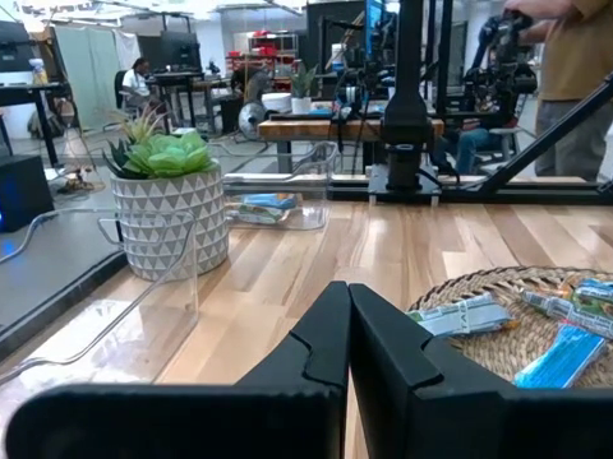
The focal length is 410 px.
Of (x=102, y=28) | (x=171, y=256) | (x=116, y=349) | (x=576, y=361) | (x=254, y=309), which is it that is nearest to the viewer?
(x=576, y=361)

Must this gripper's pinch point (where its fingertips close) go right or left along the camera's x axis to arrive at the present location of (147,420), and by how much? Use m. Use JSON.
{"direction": "left", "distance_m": 0.026}

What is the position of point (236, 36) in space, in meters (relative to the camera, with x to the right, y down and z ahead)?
(-0.828, -2.307, 4.949)

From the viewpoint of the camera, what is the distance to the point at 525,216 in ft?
2.15

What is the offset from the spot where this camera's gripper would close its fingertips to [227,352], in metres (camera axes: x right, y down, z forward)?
(-0.084, 0.092, 0.267)

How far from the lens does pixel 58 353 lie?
0.38 metres

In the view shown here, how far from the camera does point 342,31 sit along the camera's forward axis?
3.48 meters

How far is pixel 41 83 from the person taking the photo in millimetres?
4083

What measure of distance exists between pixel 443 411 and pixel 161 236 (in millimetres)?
474

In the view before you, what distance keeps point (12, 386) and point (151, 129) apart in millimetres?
308

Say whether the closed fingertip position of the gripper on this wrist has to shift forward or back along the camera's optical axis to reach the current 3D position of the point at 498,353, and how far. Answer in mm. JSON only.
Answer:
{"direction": "forward", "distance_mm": 237}

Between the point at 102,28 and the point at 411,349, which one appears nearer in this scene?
the point at 411,349

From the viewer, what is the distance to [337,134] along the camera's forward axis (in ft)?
6.02

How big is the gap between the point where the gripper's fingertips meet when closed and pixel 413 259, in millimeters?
443

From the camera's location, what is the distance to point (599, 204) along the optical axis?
2.263ft

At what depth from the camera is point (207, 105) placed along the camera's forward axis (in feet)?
17.22

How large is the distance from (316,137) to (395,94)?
1188mm

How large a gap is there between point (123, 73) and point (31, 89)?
117.2 centimetres

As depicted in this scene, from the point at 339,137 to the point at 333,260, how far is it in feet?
4.52

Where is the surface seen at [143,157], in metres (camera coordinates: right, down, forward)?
(-0.182, -0.081, 0.466)

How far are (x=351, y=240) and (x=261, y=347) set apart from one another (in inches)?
10.35

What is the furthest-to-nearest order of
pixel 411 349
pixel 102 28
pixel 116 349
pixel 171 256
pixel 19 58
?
pixel 102 28, pixel 19 58, pixel 171 256, pixel 116 349, pixel 411 349

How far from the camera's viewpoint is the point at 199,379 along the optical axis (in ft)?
1.13

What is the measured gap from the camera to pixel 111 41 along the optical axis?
472.7cm

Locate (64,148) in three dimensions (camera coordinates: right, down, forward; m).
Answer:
(-2.900, -0.972, 4.994)

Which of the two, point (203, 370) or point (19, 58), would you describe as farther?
point (19, 58)

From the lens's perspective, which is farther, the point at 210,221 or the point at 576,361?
the point at 210,221
